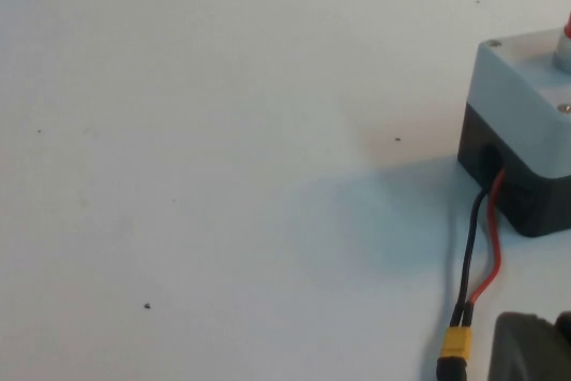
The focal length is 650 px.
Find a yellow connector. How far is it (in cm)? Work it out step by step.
Position in the image: (457, 336)
Edge pixels: (444, 341), (470, 343)
Span in pixels = √((470 − 444)² + (343 − 341)²) = 26 px
Actual span ≈ 1.0 cm
Depth = focal length × actual span / span in pixels = 650 × 1.0 / 26 = 25.0 cm
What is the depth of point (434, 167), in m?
0.350
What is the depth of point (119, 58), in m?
0.458
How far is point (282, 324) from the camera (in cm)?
27.7
